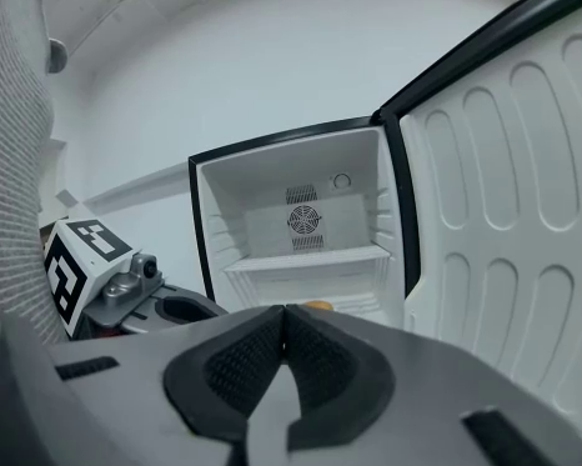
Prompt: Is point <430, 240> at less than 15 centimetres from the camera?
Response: No.

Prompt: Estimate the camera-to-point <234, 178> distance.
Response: Roughly 43.6 centimetres.

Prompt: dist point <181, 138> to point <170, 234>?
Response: Roughly 61.9 centimetres.

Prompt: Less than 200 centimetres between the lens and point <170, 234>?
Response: Yes.

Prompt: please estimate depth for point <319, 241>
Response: Roughly 54.6 centimetres.

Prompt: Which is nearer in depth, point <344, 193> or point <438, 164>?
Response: Point <438, 164>.

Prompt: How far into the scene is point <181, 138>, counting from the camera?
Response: Roughly 95.5 centimetres.

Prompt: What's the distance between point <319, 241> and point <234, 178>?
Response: Roughly 29.5 centimetres.

